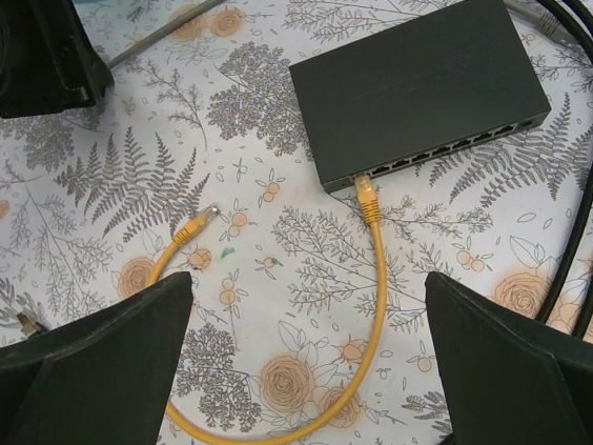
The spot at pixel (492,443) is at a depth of 9 cm.
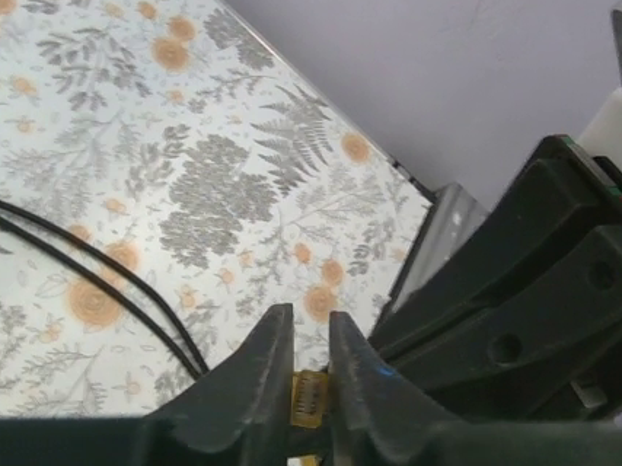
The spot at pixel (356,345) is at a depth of 11 cm.
